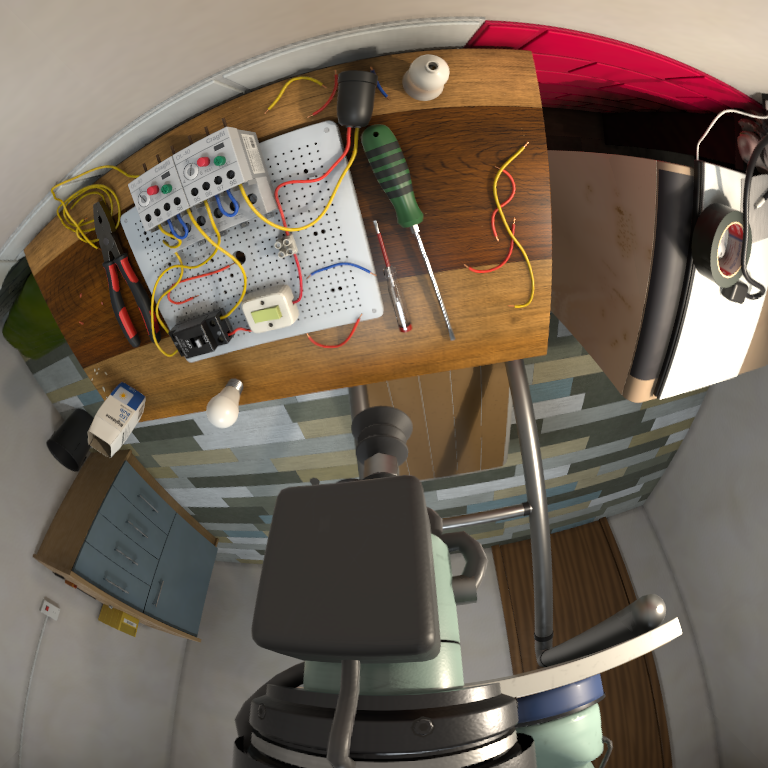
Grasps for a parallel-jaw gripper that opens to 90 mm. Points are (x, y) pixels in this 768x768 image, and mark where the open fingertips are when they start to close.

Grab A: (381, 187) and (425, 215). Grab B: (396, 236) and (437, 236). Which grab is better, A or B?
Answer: B

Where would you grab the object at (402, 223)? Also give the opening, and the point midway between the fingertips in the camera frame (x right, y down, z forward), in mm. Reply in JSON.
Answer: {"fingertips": [[379, 212], [428, 191]], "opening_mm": 57, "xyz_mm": [21, -195, 318]}

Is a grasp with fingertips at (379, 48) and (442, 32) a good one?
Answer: No

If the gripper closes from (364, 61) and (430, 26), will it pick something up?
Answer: No

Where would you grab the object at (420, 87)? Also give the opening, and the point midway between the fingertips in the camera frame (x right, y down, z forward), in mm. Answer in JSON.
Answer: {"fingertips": [[399, 64], [454, 89]], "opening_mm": 56, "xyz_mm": [39, -281, 210]}

